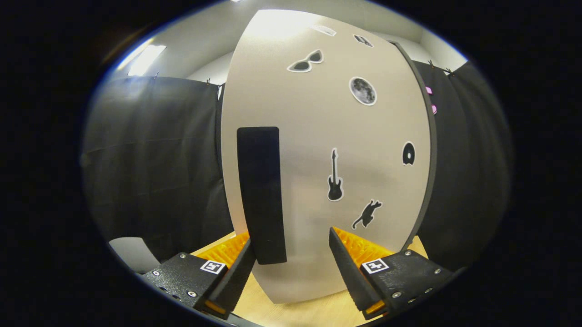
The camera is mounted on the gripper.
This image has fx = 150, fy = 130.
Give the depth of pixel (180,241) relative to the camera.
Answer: 0.729 m
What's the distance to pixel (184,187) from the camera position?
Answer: 0.836 m
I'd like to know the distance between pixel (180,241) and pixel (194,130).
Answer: 0.979 m
